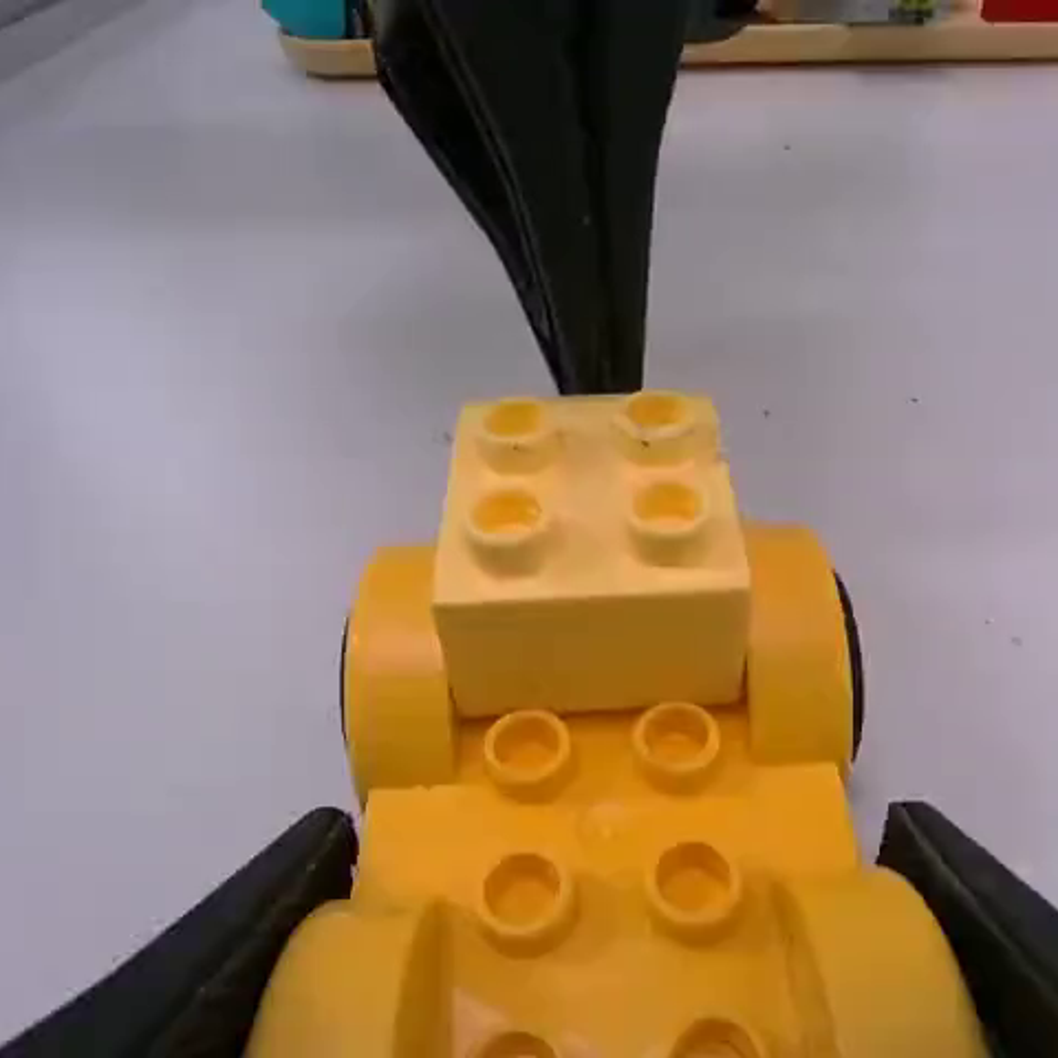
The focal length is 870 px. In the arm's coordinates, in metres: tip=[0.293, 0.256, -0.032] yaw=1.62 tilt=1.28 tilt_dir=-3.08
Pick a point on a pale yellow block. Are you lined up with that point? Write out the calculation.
Pale yellow block: at (591, 653)
Where the gripper would land if lowered straight down: (632, 856)
Error right in the picture ≈ -0.003 m
Error up in the picture ≈ 0.012 m
Picture right, in the arm's axes = (cos(yaw), sin(yaw)) = (cos(1.62), sin(1.62)) = (-0.049, 0.999)
Picture up, in the arm's axes = (-sin(yaw), cos(yaw)) = (-0.999, -0.049)
Move = error right × picture right + error up × picture up = -0.003 × (-0.049, 0.999) + 0.012 × (-0.999, -0.049) = (-0.012, -0.004) m
Goal = tip + move = (0.293, 0.256) + (-0.012, -0.004) = (0.281, 0.252) m
Length of the move = √((-0.012)² + (-0.004)²) = 0.013 m
Lined up (within 0.02 m)? 0.013 < 0.02, so yes
